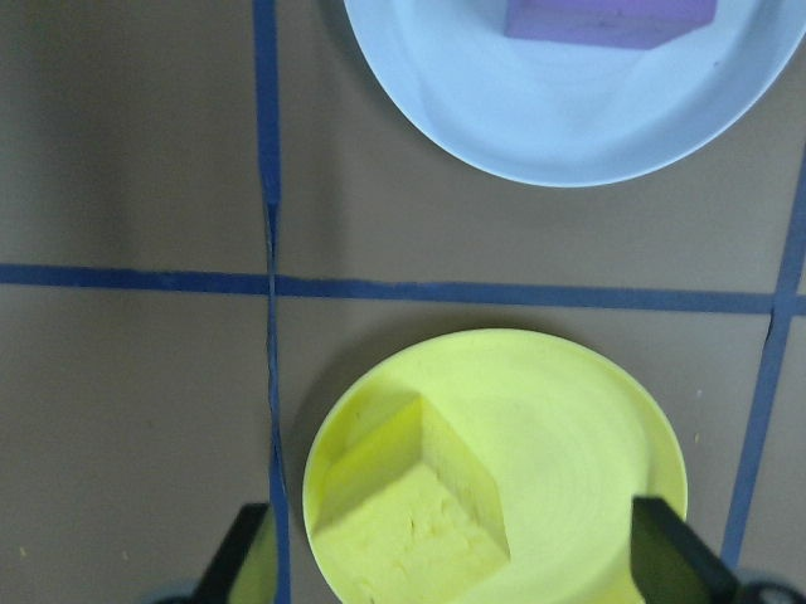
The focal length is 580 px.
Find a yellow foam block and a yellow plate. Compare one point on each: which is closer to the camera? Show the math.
Yellow foam block: at (411, 516), depth ≈ 25.5 cm
Yellow plate: at (568, 466), depth ≈ 31.8 cm
Depths: 25.5 < 31.8
Closer: yellow foam block
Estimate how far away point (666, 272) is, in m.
0.289
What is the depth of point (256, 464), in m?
0.326
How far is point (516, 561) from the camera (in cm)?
33.6
